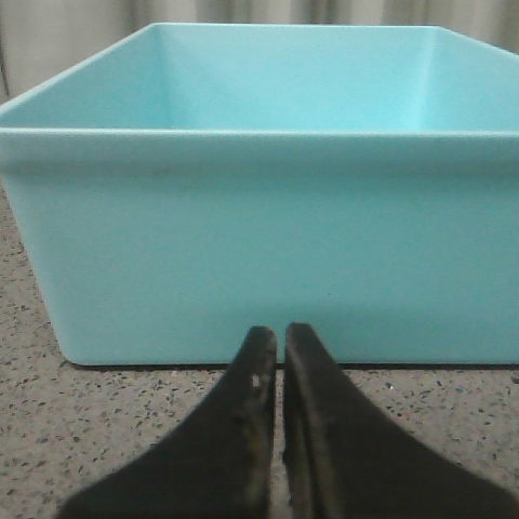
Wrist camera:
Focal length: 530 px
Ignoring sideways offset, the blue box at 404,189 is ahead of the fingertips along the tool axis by 7.4 cm.
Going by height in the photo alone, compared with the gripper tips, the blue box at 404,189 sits higher.
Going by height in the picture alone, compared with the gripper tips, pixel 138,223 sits higher.
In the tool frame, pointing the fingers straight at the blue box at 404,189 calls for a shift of 4.4 cm right and 2.4 cm up.
